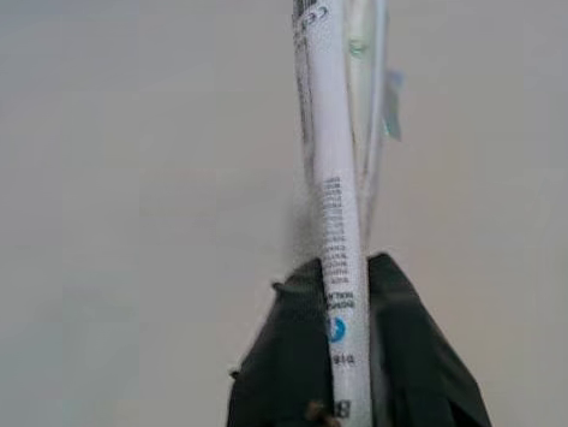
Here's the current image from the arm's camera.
* **camera range to the slim white wrapper @ (332, 213):** 3.5 inches
* **depth of point (255, 356):** 2.7 inches
* **less depth (point (341, 344) vs point (532, 289)):** Point (341, 344)
* **proximity winner point (225, 273) vs point (353, 126):** Point (353, 126)
* **point (225, 271) vs point (346, 100) depth delta:** 3.9 inches
* **point (225, 271) → the slim white wrapper @ (332, 213) length:** 5.0 inches
